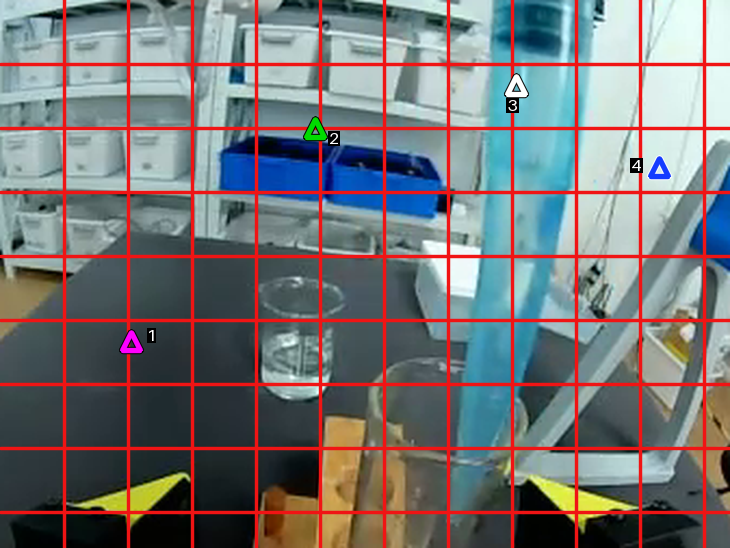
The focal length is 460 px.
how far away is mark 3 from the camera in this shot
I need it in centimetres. Around 7 centimeters.
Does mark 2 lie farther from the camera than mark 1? yes
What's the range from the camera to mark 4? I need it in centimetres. It's roughly 222 centimeters from the lens.
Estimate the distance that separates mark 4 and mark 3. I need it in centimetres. That's roughly 280 centimeters.
